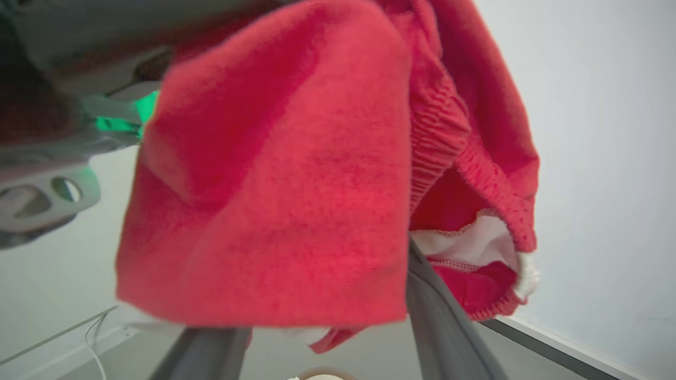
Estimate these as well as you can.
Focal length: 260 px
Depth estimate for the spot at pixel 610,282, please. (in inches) Estimated at 18.2 inches.
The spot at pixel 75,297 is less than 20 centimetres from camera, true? nope
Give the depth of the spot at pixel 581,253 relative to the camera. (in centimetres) The camera is 48.3 centimetres from the spot at pixel 581,253.
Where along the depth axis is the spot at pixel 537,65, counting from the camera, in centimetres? I'd estimate 43.2 centimetres.
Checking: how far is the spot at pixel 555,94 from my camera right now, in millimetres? Roughly 428 millimetres.
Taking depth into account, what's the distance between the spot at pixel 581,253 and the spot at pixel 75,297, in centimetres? About 103.3 centimetres apart.
